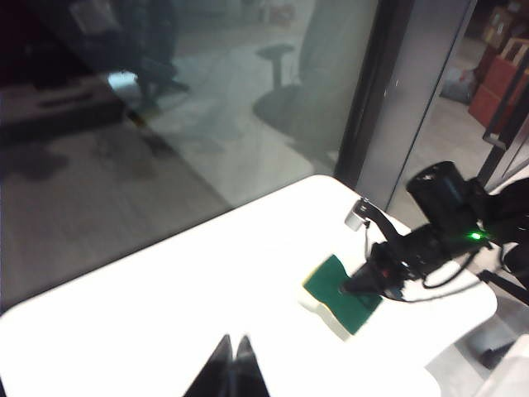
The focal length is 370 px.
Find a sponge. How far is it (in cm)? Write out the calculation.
Pixel: (351, 310)
Edges: (315, 269), (368, 318)
Span in the image = √((368 - 315)² + (318 - 269)²) = 72 px
Physical span ≈ 10.7 cm
Distance = focal length × physical span / span in the image = 370 × 10.7 / 72 = 55.0 cm
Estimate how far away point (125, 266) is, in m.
0.651
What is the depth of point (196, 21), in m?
0.532
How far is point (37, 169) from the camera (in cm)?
49.0
